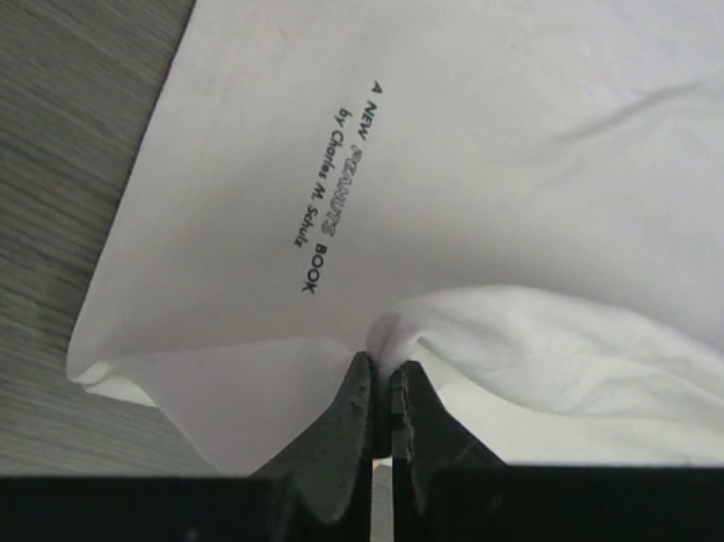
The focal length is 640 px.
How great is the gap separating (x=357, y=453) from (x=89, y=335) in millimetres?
160

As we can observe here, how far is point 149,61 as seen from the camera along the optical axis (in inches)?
8.62

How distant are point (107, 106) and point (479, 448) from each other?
0.178m

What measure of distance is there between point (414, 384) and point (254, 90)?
6.08 inches

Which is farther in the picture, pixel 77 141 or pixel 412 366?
pixel 77 141

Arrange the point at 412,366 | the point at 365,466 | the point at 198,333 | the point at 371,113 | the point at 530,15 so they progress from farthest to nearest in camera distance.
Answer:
the point at 530,15 > the point at 371,113 > the point at 198,333 > the point at 412,366 > the point at 365,466

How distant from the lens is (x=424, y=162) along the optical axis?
27.9 cm

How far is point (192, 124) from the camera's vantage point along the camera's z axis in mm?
228

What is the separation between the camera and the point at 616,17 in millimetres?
329

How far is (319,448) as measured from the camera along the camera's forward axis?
0.292 feet

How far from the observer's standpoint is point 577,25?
1.033ft

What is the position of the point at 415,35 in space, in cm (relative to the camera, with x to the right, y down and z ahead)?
(2.3, -9.8, 26.9)

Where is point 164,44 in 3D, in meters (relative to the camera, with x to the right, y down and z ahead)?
(-0.066, -0.075, 0.221)

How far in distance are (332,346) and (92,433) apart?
9.2 cm

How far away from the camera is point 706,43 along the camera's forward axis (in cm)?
37.0

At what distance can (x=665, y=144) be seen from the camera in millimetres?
363

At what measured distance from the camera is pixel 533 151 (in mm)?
311

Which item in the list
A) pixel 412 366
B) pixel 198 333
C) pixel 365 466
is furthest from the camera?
pixel 198 333

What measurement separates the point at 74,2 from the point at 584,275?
26.4cm

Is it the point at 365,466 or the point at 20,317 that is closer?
the point at 365,466

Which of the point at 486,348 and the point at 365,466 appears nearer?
the point at 365,466

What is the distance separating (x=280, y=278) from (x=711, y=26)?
306 mm

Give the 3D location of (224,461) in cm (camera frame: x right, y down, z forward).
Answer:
(-4.5, 6.4, 21.5)
